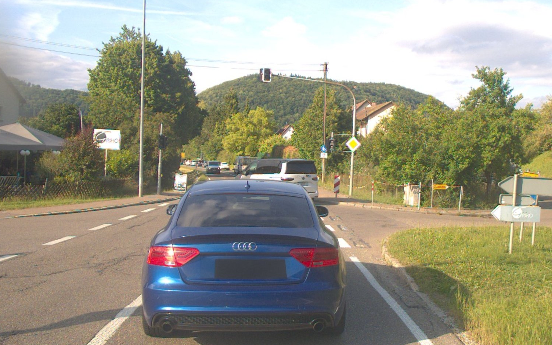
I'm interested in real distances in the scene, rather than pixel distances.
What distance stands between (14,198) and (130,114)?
99.4 feet

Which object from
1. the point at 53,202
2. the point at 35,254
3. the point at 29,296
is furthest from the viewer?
the point at 53,202

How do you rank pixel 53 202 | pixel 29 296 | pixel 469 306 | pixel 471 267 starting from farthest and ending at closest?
pixel 53 202 → pixel 471 267 → pixel 29 296 → pixel 469 306

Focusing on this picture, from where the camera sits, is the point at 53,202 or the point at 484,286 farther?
the point at 53,202

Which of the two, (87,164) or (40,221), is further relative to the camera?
(87,164)

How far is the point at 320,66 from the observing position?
51.7 metres

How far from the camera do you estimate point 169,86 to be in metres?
70.8

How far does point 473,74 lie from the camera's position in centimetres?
2847

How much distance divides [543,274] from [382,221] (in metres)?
9.68

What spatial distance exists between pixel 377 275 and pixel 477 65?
2219 cm

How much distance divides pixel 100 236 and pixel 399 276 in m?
7.94

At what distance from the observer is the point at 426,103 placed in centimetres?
2864

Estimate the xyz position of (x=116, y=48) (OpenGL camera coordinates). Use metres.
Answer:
(-18.95, 14.06, -71.14)

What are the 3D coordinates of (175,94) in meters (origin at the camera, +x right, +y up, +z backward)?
(-11.88, 8.74, -70.40)

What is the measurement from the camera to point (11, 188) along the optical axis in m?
24.9

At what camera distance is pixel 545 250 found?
1208cm

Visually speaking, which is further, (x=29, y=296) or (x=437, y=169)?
(x=437, y=169)

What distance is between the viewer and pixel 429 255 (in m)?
9.75

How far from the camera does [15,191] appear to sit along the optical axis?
983 inches

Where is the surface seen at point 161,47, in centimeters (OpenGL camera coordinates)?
(-1415, 1479, -7376)

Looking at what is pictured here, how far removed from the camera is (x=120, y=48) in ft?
236

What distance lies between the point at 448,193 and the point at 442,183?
23.9 inches

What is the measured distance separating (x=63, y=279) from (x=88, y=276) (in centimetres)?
37
